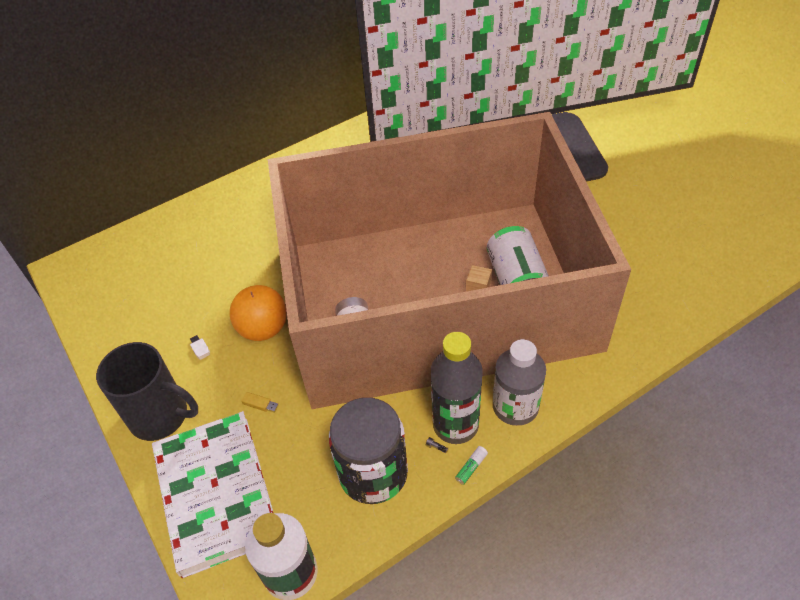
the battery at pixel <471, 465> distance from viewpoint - 89 cm
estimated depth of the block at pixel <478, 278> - 104 cm
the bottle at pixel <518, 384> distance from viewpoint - 86 cm
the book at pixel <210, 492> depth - 87 cm
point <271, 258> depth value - 113 cm
